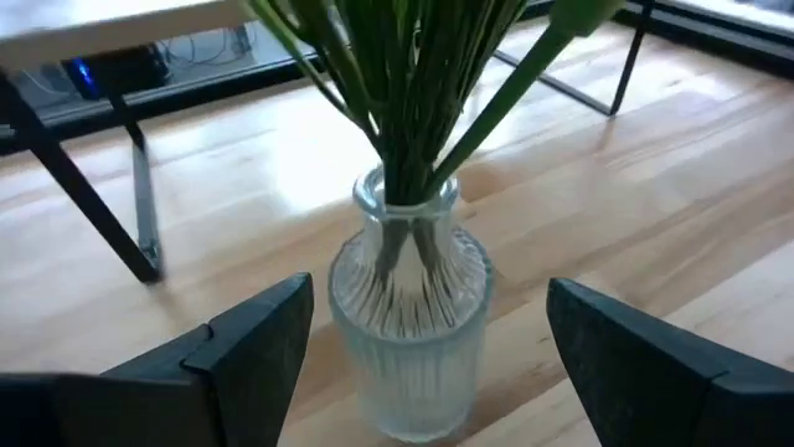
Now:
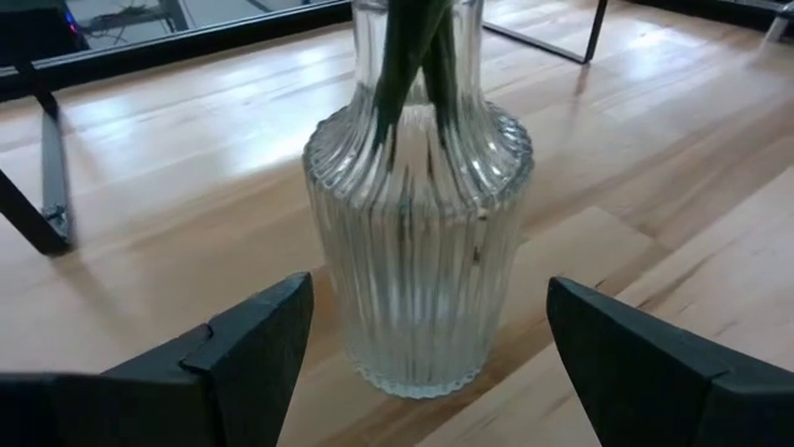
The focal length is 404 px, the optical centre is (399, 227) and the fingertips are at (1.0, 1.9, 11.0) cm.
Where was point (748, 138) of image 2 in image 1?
[754, 209]
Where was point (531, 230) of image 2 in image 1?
[532, 292]
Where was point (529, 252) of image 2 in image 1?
[526, 315]
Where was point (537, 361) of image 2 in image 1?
[521, 412]
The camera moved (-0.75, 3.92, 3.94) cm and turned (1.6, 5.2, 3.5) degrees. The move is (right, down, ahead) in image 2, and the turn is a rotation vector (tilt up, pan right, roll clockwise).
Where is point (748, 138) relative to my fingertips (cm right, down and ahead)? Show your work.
In image 1: (754, 209)
Lens distortion: small
With the camera's turn undone = (754, 209) rotated by (-1.6, -5.2, -3.5) degrees = (692, 202)
Disparity in y = 202 − 138 = 64 px
Pixels from centre = 202 − 227 = -25 px
Depth = (focal length × move down − pixels from centre × move ahead) ÷ disparity = (404 × 3.92 − (-25) × 3.94) ÷ 64 = (1583.68 − (-98.5)) ÷ 64 = 1682.18 ÷ 64 = 26.3 cm
Right of the camera ≈ 23.1 cm
Down from the camera ≈ -5.8 cm
From the fingertips = (right, down, depth) − fingertips = (23.1, -5.8, 26.3) − (1.0, 1.9, 11.0) = (22.1, -7.7, 15.3) cm
Between the fingers? no
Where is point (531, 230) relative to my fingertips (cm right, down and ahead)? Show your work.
In image 1: (532, 292)
Lens distortion: small
With the camera's turn undone = (532, 292) rotated by (-1.6, -5.2, -3.5) degrees = (497, 295)
Disparity in y = 295 − 230 = 65 px
Pixels from centre = 295 − 227 = 68 px
Depth = (focal length × move down − pixels from centre × move ahead) ÷ disparity = (404 × 3.92 − 68 × 3.94) ÷ 65 = (1583.68 − 267.92) ÷ 65 = 1315.76 ÷ 65 = 20.2 cm
Right of the camera = (x − centre x) × depth ÷ focal length = (531 − 399) × 20.2 ÷ 404 = 6.6 cm
Down from the camera = (y − centre y) × depth ÷ focal length = (230 − 227) × 20.2 ÷ 404 = 0.1 cm
From the fingertips = (right, down, depth) − fingertips = (6.6, 0.1, 20.2) − (1.0, 1.9, 11.0) = (5.6, -1.8, 9.2) cm
Between the fingers? no
